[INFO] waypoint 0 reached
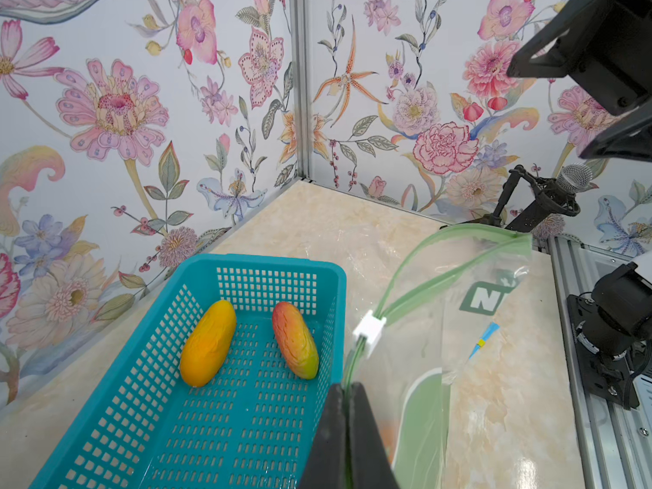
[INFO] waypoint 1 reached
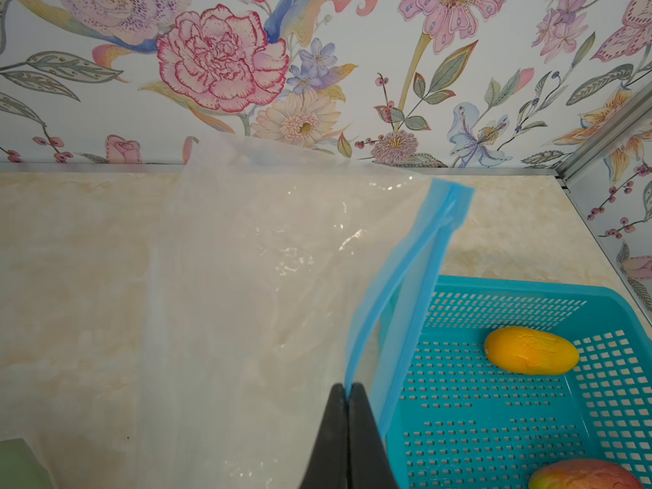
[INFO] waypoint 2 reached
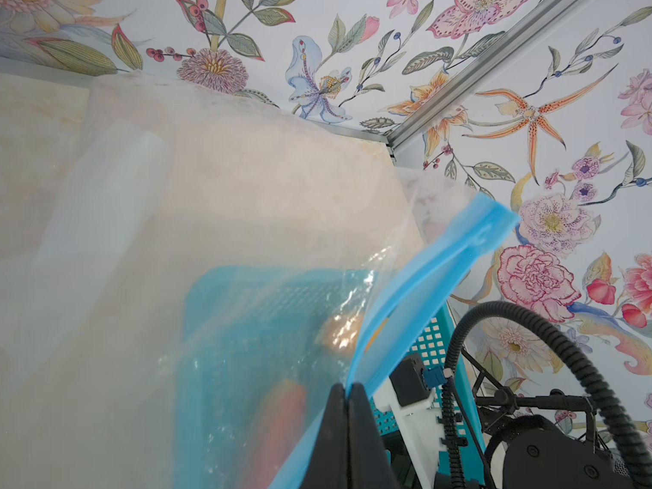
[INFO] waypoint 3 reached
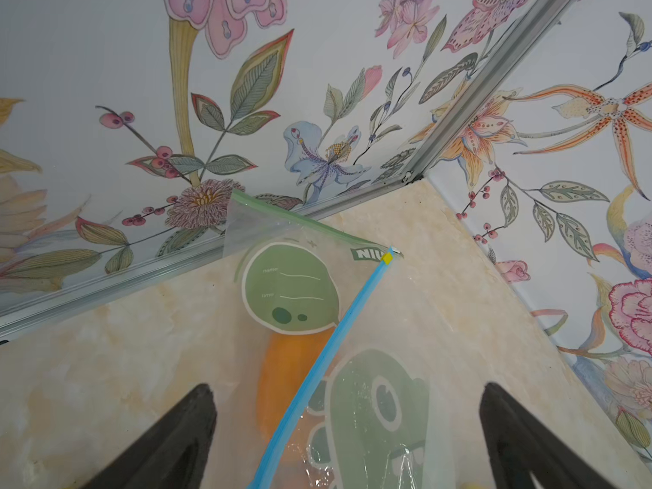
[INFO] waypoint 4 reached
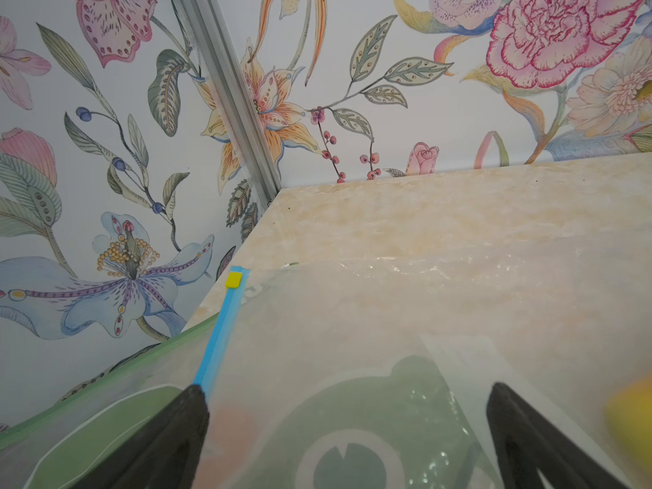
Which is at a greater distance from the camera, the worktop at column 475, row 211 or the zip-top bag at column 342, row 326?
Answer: the worktop
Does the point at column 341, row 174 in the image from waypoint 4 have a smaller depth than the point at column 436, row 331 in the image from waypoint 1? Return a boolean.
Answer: false
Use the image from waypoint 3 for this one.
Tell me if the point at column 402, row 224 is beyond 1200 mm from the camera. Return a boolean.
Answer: false
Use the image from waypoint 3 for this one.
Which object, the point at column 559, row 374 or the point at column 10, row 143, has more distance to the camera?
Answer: the point at column 559, row 374
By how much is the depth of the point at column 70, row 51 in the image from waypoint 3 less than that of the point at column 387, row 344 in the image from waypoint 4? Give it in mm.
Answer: 62 mm
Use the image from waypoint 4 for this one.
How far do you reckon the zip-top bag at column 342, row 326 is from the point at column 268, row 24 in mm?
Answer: about 387 mm
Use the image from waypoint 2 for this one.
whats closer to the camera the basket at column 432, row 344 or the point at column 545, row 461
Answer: the point at column 545, row 461
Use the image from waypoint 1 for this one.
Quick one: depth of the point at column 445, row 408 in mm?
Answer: about 359 mm
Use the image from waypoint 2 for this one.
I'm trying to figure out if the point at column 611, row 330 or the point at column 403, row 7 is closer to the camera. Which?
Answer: the point at column 403, row 7
